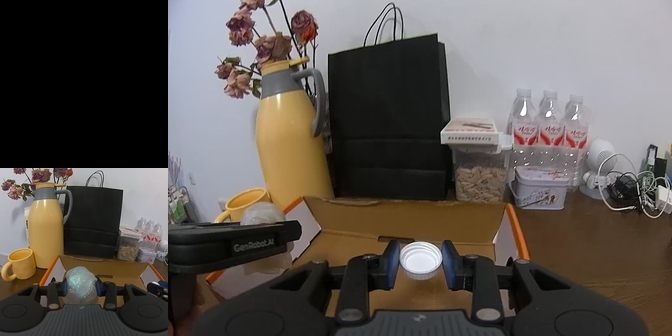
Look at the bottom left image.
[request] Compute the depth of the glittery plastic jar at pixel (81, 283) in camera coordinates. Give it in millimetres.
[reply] 118 mm
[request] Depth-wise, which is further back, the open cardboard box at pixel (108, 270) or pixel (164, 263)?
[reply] pixel (164, 263)
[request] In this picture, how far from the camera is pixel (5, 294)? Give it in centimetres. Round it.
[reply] 20 cm
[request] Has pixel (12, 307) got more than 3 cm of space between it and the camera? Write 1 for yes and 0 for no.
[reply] 1
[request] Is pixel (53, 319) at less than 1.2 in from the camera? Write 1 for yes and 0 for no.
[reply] 0
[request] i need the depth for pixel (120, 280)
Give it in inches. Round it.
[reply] 12 in
